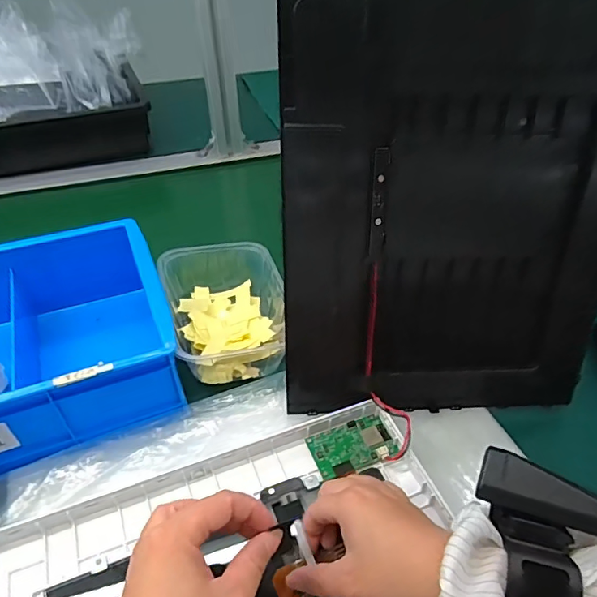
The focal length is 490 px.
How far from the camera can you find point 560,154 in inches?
12.62

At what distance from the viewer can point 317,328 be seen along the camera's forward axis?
36.7cm

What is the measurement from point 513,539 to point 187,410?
0.857ft

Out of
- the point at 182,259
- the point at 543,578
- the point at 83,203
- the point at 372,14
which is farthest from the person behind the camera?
the point at 83,203

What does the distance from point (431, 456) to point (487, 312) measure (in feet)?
0.398

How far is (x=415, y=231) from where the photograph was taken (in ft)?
1.114

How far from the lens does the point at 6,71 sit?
0.791 meters

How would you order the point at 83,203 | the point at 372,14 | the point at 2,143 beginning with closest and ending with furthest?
the point at 372,14
the point at 2,143
the point at 83,203

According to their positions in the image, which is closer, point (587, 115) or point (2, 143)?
point (587, 115)

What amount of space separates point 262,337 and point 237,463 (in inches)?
5.08

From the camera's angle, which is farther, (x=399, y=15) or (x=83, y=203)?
(x=83, y=203)

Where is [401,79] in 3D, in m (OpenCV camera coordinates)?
(0.062, -0.128, 0.300)

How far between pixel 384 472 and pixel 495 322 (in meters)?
0.146

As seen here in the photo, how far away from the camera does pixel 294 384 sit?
1.280 ft

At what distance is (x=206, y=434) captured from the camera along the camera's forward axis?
39.2 cm

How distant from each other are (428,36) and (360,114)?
2.19 inches

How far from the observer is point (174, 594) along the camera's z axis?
0.209m

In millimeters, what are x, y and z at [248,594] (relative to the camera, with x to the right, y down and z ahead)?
(-23, 139, 222)

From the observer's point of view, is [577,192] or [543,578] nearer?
[543,578]

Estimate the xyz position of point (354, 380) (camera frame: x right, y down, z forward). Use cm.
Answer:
(4.5, 6.6, 38.6)

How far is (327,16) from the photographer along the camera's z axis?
0.288 m

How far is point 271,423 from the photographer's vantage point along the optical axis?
0.399m

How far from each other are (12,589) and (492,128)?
0.422 meters
